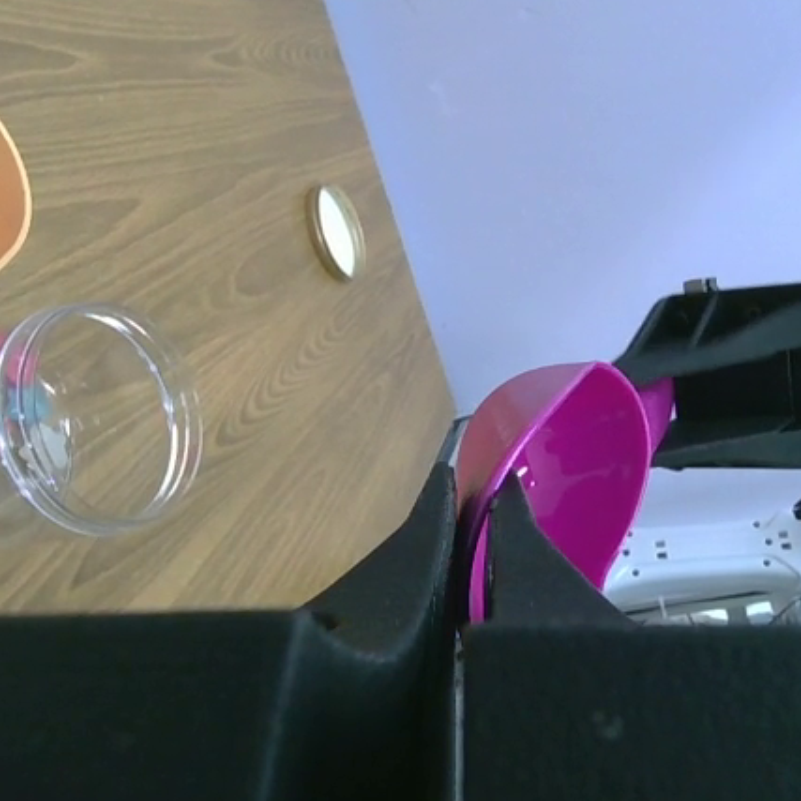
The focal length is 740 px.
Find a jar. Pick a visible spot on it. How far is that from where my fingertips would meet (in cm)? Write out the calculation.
Where the fingertips would meet: pixel (479, 478), depth ≈ 14.9 cm
Jar: pixel (59, 423), depth ≈ 30.3 cm
Ahead = object depth − fingertip depth = 30.3 − 14.9 = 15.4 cm
Right of the fingertips ≈ -18.2 cm
Down from the fingertips ≈ -0.3 cm
Total distance = √(ahead² + right² + down²) = √(15.4² + (-18.2)² + (-0.3)²) = 23.8 cm
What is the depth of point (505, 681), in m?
0.031
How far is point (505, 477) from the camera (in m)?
0.132
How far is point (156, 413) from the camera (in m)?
0.371
